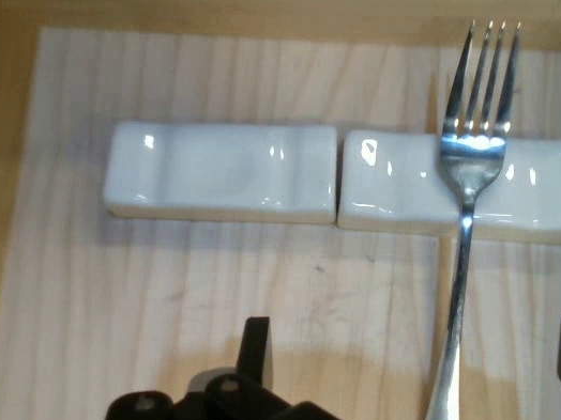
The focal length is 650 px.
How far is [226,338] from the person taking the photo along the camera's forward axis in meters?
0.298

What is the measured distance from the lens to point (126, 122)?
30.5 centimetres

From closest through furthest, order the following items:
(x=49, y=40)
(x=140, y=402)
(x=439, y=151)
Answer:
(x=140, y=402) → (x=439, y=151) → (x=49, y=40)

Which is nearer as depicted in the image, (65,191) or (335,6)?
(335,6)

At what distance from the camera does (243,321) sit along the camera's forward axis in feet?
0.979

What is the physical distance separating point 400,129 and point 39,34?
0.188 metres

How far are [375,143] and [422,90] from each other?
0.140ft

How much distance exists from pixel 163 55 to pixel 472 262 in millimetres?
180

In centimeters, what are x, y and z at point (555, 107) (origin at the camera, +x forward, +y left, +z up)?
(30.4, -12.9, 4.8)

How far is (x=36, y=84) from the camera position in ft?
1.081

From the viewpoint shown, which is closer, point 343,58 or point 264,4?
point 264,4

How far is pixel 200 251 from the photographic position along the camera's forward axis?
30.6 centimetres

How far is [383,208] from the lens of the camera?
0.931 ft

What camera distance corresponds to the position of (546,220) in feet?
0.904

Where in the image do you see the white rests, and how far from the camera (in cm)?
[379, 186], 28.6 cm

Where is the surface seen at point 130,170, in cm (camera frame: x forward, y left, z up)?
(29.6, 6.8, 1.8)

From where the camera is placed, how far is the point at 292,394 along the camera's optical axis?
290 mm

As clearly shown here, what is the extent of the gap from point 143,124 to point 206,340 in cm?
10.4
